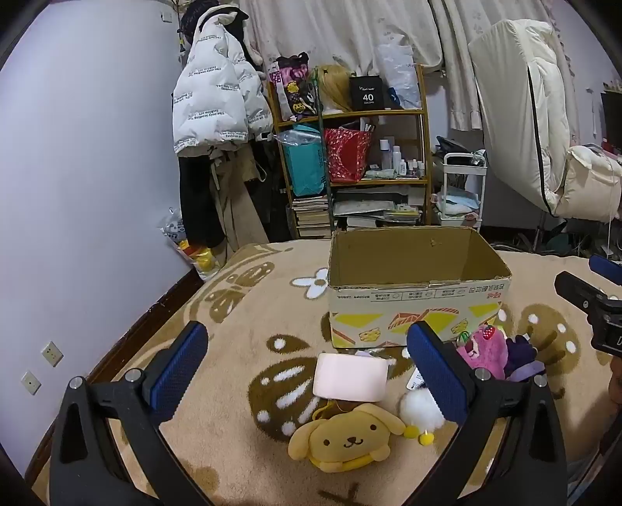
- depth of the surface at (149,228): 99.2 centimetres
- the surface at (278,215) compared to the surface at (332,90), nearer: The surface at (332,90)
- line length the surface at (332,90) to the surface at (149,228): 107.6 centimetres
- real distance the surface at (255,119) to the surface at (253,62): 44.7 centimetres
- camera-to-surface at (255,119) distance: 87.5 centimetres
